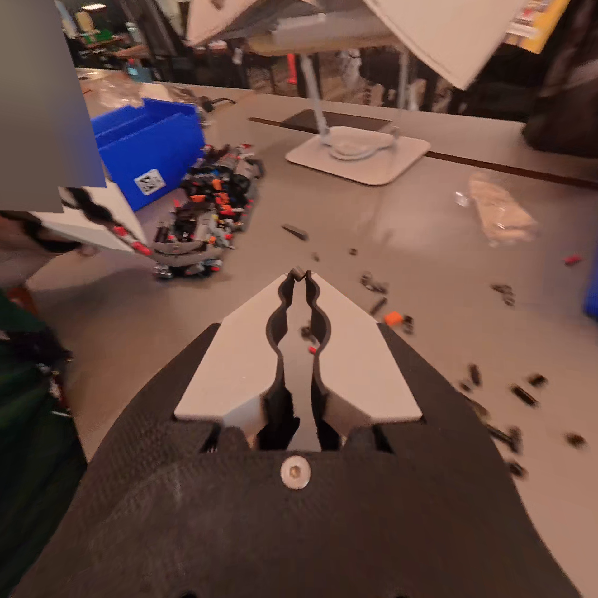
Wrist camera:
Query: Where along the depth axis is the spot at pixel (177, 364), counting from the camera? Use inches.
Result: 3.0in
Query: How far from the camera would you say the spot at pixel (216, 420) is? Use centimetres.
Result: 6.3cm
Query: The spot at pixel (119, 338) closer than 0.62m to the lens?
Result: Yep
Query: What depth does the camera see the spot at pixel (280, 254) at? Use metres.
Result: 0.327m
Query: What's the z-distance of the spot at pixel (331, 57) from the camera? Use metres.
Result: 3.681m
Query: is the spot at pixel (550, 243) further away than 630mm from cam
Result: Nope
